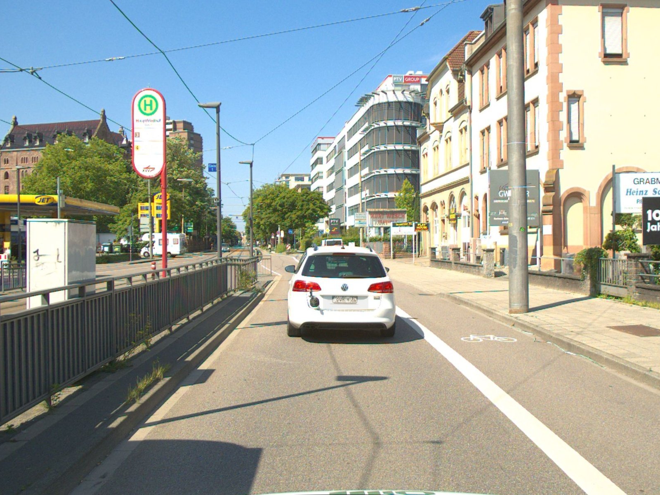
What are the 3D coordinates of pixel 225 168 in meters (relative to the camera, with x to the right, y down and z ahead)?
(-2.72, -1.97, 17.36)

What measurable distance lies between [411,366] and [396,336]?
87.0 inches

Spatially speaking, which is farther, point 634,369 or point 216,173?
point 216,173

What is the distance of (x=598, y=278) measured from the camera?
52.5ft

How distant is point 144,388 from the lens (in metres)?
6.23

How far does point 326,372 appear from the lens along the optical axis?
25.7 ft

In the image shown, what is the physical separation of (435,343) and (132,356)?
450cm

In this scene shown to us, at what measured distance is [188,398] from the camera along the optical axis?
6.41 meters

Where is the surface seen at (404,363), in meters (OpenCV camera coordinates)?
(0.94, 1.39, 8.33)

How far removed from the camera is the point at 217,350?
931 cm

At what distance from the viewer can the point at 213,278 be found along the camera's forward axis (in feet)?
47.1

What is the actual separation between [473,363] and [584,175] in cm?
2052

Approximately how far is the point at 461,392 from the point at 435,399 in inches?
23.1

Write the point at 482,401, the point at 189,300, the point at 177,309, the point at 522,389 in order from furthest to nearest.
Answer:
the point at 189,300 > the point at 177,309 > the point at 522,389 > the point at 482,401

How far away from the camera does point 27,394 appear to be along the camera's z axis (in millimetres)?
5176

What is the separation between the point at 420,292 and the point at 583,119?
1261 centimetres

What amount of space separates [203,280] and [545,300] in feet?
25.3

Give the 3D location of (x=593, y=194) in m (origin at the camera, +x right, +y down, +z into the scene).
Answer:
(10.68, -2.06, 26.67)

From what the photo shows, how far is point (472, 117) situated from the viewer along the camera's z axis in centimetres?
3909

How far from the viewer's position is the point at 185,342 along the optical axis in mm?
9165

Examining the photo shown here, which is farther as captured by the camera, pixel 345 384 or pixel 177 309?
pixel 177 309

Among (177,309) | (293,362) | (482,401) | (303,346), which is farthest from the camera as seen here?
(177,309)

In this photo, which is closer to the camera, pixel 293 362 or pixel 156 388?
pixel 156 388
